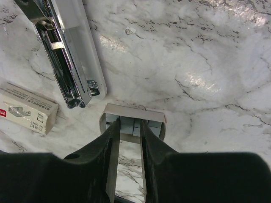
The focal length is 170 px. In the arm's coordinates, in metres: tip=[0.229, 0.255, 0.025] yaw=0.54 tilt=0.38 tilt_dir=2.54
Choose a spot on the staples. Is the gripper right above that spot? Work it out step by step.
Staples: at (129, 126)
Where the gripper would land: (130, 122)
Error right in the picture: about -0.001 m
Error up in the picture: about -0.004 m
Picture right, in the arm's axes = (cos(yaw), sin(yaw)) = (cos(0.54), sin(0.54)) = (0.858, 0.514)
Picture up, in the arm's axes = (-sin(yaw), cos(yaw)) = (-0.514, 0.858)
Move = error right * picture right + error up * picture up = -0.001 * (0.858, 0.514) + (-0.004) * (-0.514, 0.858) = (0.001, -0.004) m
New position = tip + move = (0.229, 0.255) + (0.001, -0.004) = (0.230, 0.251) m
Distance to move = sqrt(0.001^2 + (-0.004)^2) = 0.004 m
Lined up (within 0.02 m)? 0.004 < 0.02, so yes
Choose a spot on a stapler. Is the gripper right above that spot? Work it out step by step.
Stapler: at (72, 55)
Where the gripper would land: (130, 122)
Error right in the picture: about -0.033 m
Error up in the picture: about 0.065 m
Picture right, in the arm's axes = (cos(yaw), sin(yaw)) = (cos(0.54), sin(0.54)) = (0.858, 0.514)
Picture up, in the arm's axes = (-sin(yaw), cos(yaw)) = (-0.514, 0.858)
Move = error right * picture right + error up * picture up = -0.033 * (0.858, 0.514) + 0.065 * (-0.514, 0.858) = (-0.062, 0.039) m
New position = tip + move = (0.229, 0.255) + (-0.062, 0.039) = (0.167, 0.294) m
Distance to move = sqrt((-0.062)^2 + 0.039^2) = 0.073 m
Lined up (within 0.02 m)? 0.073 >= 0.02, so no
